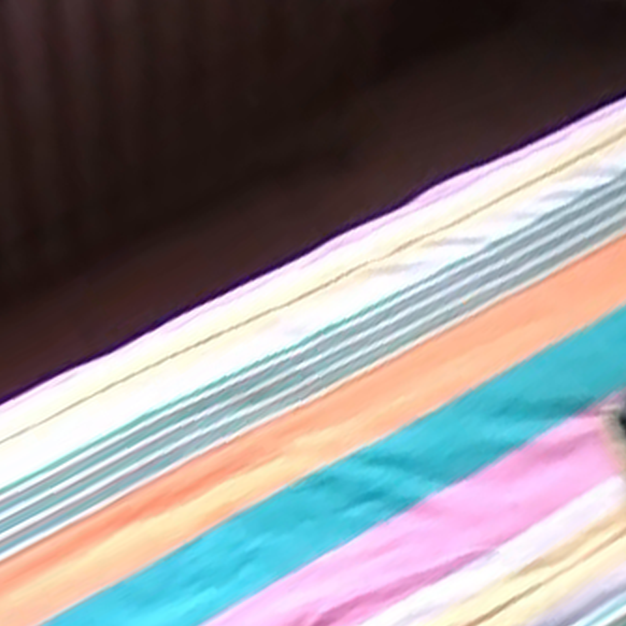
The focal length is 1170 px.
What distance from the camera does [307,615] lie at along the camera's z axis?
0.867m

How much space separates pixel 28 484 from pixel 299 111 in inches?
34.58

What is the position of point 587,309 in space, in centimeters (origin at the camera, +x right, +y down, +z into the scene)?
(24.5, -0.3, 107.0)

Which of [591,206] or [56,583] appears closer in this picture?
[56,583]

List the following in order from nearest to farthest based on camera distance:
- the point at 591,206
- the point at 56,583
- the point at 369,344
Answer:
the point at 56,583, the point at 369,344, the point at 591,206

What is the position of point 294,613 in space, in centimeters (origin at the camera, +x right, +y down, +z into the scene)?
(-1.4, 22.3, 86.5)

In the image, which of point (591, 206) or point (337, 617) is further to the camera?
point (591, 206)

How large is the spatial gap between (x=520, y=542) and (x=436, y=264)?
0.283 meters

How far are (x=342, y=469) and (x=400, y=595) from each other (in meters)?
0.111

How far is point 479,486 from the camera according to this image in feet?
3.151

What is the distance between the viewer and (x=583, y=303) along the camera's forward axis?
1.073 m

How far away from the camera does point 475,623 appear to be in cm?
89.2

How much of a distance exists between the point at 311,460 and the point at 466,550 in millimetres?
140

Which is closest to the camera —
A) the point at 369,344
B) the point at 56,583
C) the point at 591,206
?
the point at 56,583

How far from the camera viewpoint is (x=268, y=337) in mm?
1022

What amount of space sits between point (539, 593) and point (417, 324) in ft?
0.858

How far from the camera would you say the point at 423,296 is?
107.3cm

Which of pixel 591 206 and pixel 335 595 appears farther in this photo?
pixel 591 206

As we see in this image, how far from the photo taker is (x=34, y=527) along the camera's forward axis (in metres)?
0.887

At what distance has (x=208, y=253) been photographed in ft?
5.389

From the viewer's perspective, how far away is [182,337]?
1.014m

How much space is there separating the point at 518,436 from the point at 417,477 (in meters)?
0.100

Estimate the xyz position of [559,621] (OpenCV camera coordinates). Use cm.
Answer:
(18.7, 23.5, 90.2)
